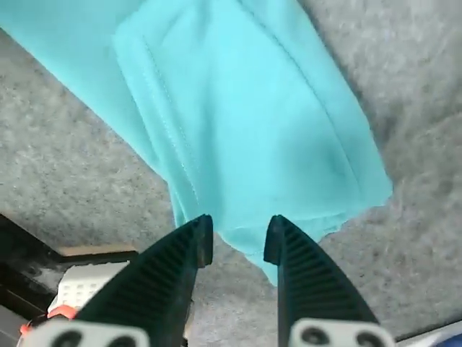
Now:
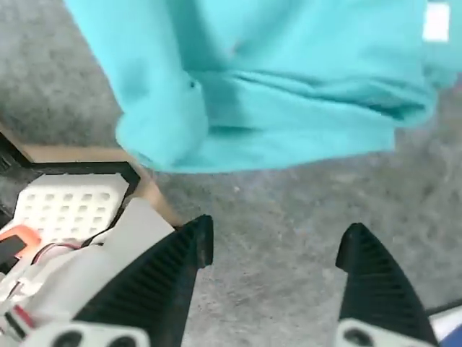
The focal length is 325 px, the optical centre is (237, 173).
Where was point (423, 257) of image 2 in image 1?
[384, 299]
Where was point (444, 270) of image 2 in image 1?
[405, 307]
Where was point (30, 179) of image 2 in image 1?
[65, 270]
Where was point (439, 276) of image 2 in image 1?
[402, 311]
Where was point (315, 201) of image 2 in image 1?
hidden
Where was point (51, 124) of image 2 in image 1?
[73, 233]
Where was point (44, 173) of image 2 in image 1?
[74, 265]
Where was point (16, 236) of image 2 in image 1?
[60, 313]
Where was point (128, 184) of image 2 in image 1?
hidden
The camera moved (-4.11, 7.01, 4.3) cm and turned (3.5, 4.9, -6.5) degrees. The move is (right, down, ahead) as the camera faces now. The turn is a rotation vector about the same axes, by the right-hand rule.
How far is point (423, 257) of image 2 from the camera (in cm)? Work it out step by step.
Same point in image 1: (384, 299)
Lens distortion: small
With the camera's turn undone = (384, 299) rotated by (-3.5, -4.9, 6.5) degrees = (339, 332)
Parallax in x = 339 − 423 = -84 px
Pixels from centre = 339 − 237 = 102 px
Depth = (focal length × move right − pixels from centre × move ahead) ÷ parallax = (325 × (-4.11) − 102 × 4.3) ÷ (-84) = (-1335.75 − 438.6) ÷ (-84) = -1774.35 ÷ (-84) = 21.1 cm
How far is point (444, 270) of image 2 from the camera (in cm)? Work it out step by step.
Same point in image 1: (405, 307)
Lens distortion: small
With the camera's turn undone = (405, 307) rotated by (-3.5, -4.9, 6.5) degrees = (359, 342)
Parallax in x = 359 − 444 = -85 px
Pixels from centre = 359 − 237 = 122 px
Depth = (focal length × move right − pixels from centre × move ahead) ÷ parallax = (325 × (-4.11) − 122 × 4.3) ÷ (-85) = (-1335.75 − 524.6) ÷ (-85) = -1860.35 ÷ (-85) = 21.9 cm
